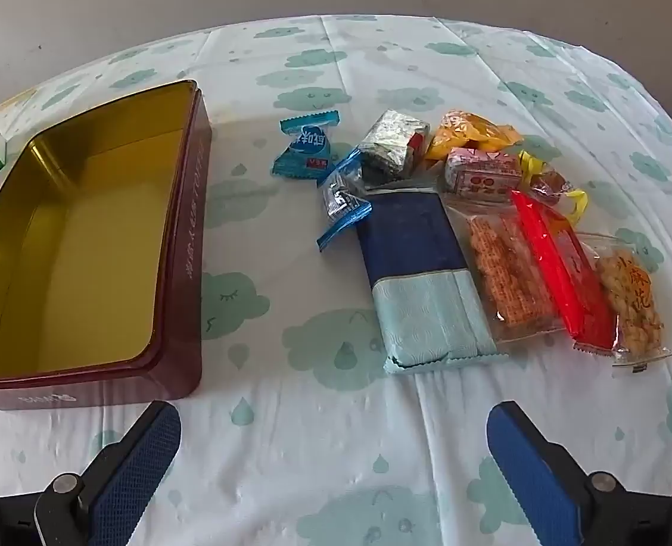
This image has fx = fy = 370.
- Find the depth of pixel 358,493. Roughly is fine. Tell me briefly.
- From the lens, pixel 358,493 is about 14 cm away.
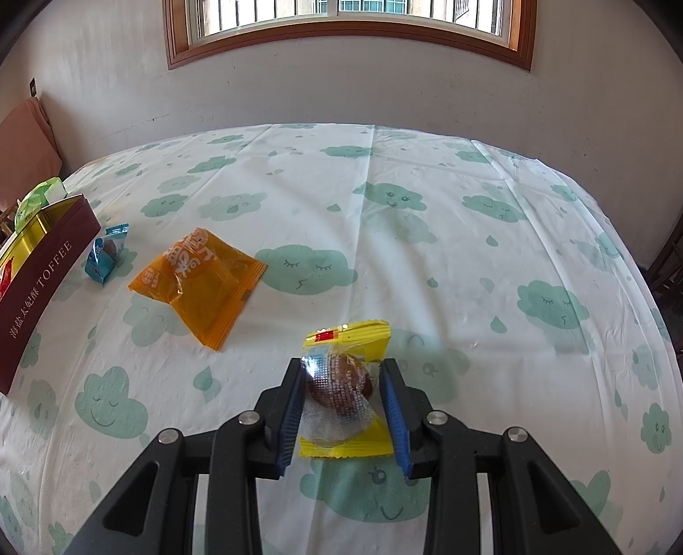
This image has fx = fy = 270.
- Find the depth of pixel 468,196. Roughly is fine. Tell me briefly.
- From the lens, pixel 468,196 is about 25 cm away.
